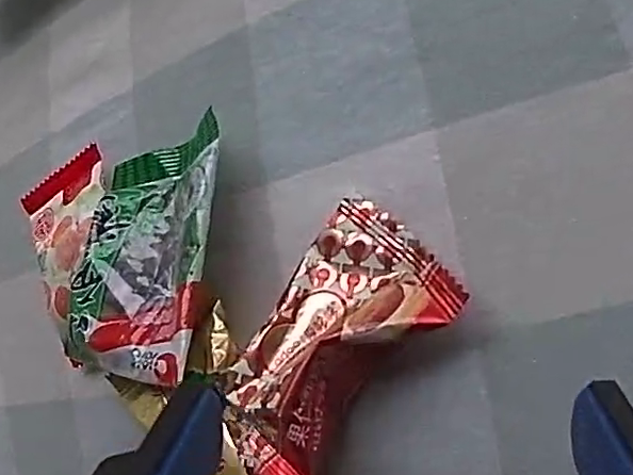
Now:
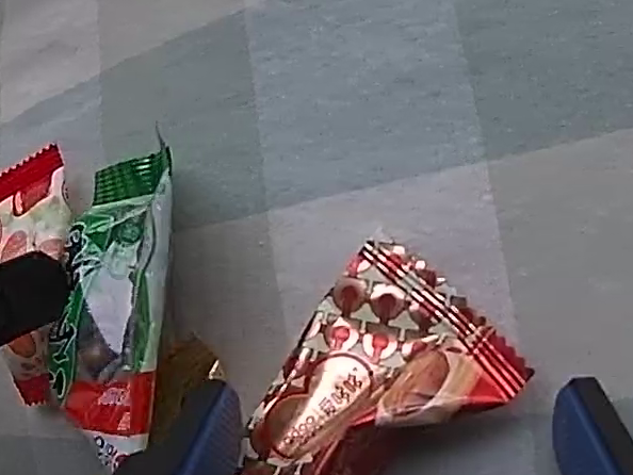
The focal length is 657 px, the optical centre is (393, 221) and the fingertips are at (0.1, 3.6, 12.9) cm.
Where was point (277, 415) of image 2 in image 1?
[270, 341]
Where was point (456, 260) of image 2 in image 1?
[412, 210]
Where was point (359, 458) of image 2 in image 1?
[333, 373]
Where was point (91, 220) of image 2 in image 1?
[119, 197]
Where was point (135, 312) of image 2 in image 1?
[181, 245]
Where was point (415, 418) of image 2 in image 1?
[372, 335]
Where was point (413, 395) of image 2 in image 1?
[372, 317]
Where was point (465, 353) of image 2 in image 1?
[418, 284]
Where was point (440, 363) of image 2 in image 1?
[397, 293]
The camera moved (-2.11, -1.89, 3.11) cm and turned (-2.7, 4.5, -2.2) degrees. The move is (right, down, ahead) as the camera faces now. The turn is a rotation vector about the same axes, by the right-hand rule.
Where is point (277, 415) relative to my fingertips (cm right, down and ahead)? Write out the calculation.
Same point in image 1: (270, 341)
Lens distortion: small
Without the rotation = (270, 341) rotated by (2.7, -4.5, 2.2) degrees = (213, 305)
Shift in y = 305 - 415 = -110 px
Pixels from centre = 305 - 221 = 84 px
Depth = (focal length × move down - pixels from centre × move ahead) / shift = (657 × (-1.89) - 84 × 3.11) / (-110) = (-1241.73 - 261.24) / (-110) = -1502.97 / (-110) = 13.7 cm
Right of the camera ≈ -2.5 cm
Down from the camera ≈ 4.2 cm
From the fingertips = (right, down, depth) - fingertips = (-2.5, 4.2, 13.7) - (0.1, 3.6, 12.9) = (-2.6, 0.6, 0.8) cm
Would closing now pinch that exact spot? maybe
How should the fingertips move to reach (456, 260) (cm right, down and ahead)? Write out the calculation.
Same point in image 1: (412, 210)
Lens distortion: small
Without the rotation = (412, 210) rotated by (2.7, -4.5, 2.2) degrees = (361, 179)
Shift in x = 361 - 456 = -95 px
Pixels from centre = 361 - 393 = -32 px
Depth = (focal length × move right - pixels from centre × move ahead) / shift = (657 × (-2.11) - (-32) × 3.11) / (-95) = (-1386.27 - (-99.52)) / (-95) = -1286.75 / (-95) = 13.5 cm
Right of the camera = (x - centre x) × depth / focal length = (456 - 393) × 13.5 / 657 = 1.3 cm
Down from the camera = (y - centre y) × depth / focal length = (260 - 221) × 13.5 / 657 = 0.8 cm
From the fingertips = (right, down, depth) - fingertips = (1.3, 0.8, 13.5) - (0.1, 3.6, 12.9) = (1.2, -2.8, 0.6) cm
Would closing now pinch that exact spot? no
